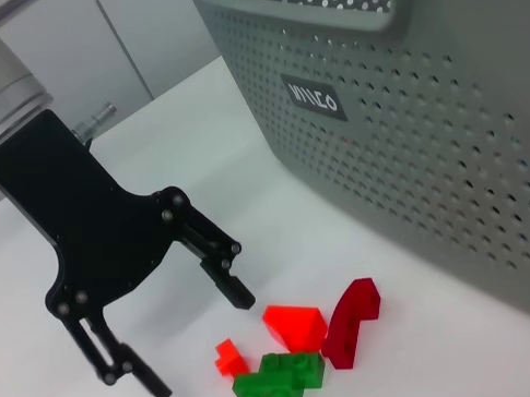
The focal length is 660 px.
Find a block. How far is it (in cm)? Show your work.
Position in the image: (299, 327)
Opposite edges: (268, 328), (326, 331)
Span in the image = sqrt((326 - 268)^2 + (331 - 328)^2) = 58 px
Physical span: about 3.0 cm
Depth = focal length * physical span / span in the image = 660 * 3.0 / 58 = 34.1 cm
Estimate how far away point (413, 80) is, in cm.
26.4
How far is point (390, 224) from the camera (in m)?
0.36
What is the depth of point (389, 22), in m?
0.25
